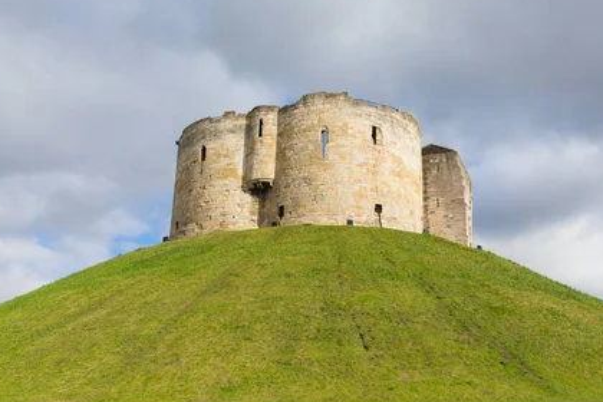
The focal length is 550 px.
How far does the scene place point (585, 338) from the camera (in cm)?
2048

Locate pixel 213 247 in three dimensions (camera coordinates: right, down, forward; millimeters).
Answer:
(-4971, 2660, 31512)

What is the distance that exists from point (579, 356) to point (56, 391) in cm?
1753

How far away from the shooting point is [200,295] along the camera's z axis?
23.9 meters

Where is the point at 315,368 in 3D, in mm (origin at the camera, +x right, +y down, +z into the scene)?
(442, 5292, 17203)

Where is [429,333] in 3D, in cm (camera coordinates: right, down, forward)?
(467, 482, 1950)

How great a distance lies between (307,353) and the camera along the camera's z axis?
18.1m

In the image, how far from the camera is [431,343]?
18.8 meters

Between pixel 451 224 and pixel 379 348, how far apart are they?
24616 mm

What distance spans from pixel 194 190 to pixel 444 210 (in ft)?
61.6

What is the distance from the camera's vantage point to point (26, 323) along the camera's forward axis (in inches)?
947

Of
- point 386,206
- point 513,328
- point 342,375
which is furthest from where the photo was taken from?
point 386,206

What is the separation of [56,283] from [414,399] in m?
22.7

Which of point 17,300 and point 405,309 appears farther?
point 17,300

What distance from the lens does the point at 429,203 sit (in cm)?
4221

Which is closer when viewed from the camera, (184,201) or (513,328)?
(513,328)

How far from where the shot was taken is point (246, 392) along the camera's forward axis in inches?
629

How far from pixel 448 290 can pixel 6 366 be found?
1735cm

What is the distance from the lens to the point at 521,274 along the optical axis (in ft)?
92.2

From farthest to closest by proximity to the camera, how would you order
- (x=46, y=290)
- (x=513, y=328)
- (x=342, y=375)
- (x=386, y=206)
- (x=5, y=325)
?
(x=386, y=206)
(x=46, y=290)
(x=5, y=325)
(x=513, y=328)
(x=342, y=375)

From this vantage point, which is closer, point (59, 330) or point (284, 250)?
point (59, 330)

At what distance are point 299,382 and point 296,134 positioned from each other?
2387 centimetres

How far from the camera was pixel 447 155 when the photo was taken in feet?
140
